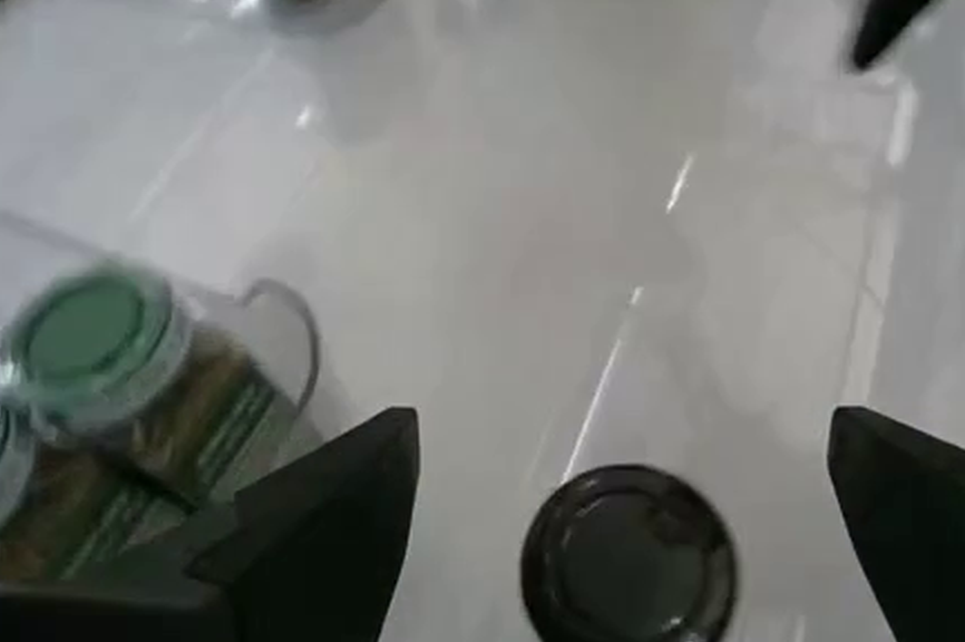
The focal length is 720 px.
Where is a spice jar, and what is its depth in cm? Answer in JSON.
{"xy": [141, 388], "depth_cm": 17.8}
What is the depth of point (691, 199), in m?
0.333
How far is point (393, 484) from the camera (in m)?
0.095
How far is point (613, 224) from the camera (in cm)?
32.9
